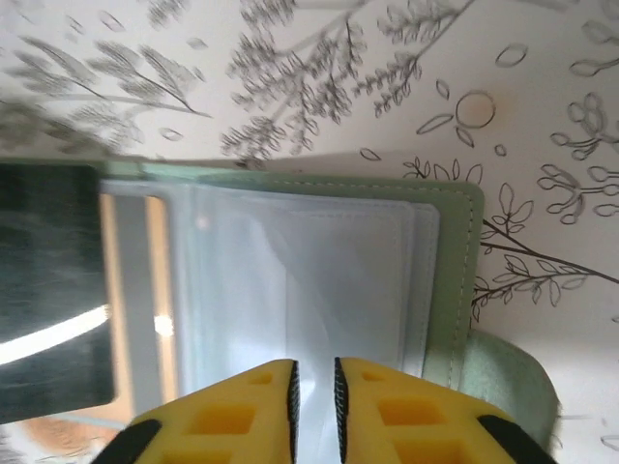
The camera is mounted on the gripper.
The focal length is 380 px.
- Compared with pixel 493,281, is pixel 300,396 farther from the camera?
- yep
- I want to know how far pixel 301,108 is from the camera.
- 4.1 in or so.
- So how far away from us is pixel 204,239 in this picture?
- It's roughly 4.6 in from the lens.
